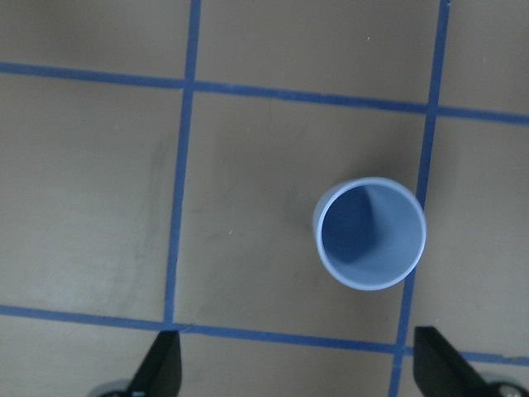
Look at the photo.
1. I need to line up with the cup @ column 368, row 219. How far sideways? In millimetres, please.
right: 88 mm
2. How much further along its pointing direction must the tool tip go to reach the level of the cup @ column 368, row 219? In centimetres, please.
22 cm
